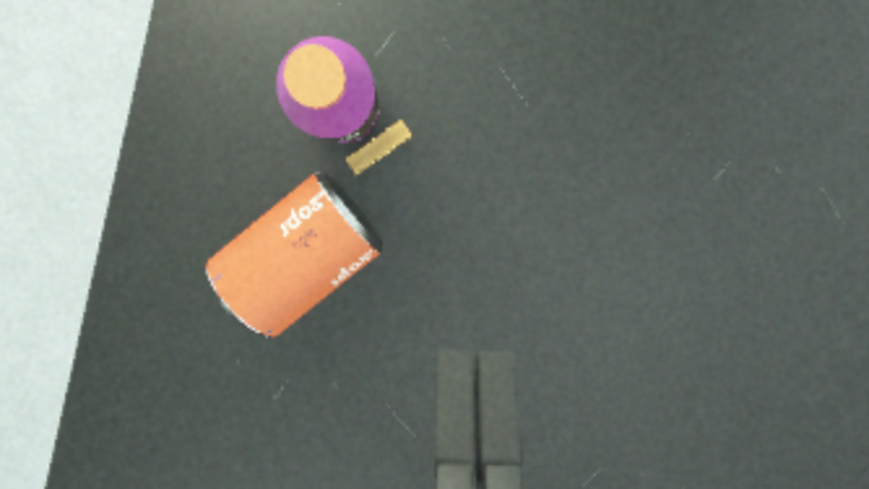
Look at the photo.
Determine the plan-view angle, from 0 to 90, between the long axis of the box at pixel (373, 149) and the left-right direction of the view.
34 deg
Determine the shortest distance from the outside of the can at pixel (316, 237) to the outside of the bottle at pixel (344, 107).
2 cm
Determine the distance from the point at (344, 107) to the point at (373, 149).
11 cm
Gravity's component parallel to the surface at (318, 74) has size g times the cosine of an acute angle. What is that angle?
90 deg
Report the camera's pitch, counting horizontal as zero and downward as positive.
81 deg
